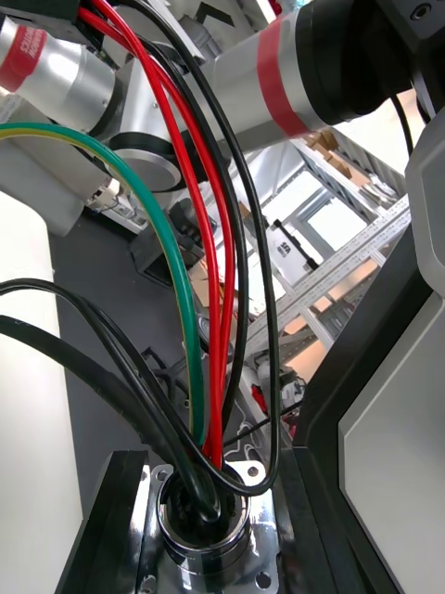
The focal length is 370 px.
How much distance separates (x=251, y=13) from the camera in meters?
2.609

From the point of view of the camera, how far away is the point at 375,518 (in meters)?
0.141

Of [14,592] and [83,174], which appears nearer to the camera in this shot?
[14,592]

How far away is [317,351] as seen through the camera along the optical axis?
2.272m

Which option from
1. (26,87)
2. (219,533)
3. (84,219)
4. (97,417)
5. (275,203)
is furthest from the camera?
(275,203)

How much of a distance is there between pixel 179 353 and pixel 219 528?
2.369 metres

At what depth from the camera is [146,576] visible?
0.077 meters

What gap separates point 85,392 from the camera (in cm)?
159.5

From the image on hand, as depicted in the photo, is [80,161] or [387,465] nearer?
[387,465]

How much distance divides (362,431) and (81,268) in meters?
2.221

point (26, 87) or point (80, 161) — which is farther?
point (80, 161)

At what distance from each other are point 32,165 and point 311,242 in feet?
7.454

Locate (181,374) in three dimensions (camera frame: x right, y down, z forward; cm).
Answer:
(-21.9, 45.4, 209.4)

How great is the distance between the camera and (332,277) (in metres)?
2.263

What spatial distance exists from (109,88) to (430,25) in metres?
0.264

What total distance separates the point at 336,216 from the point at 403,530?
129.49 inches

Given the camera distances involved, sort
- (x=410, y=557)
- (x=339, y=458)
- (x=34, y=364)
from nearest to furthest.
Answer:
1. (x=410, y=557)
2. (x=339, y=458)
3. (x=34, y=364)

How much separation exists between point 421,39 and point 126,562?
0.762 ft

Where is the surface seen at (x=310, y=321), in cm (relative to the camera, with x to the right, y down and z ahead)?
(56.3, 16.1, 226.2)

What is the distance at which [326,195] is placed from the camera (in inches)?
130.57

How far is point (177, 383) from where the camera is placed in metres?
2.008

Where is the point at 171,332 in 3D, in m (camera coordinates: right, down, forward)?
(-0.336, 0.258, 2.534)

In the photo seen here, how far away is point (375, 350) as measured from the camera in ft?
0.508
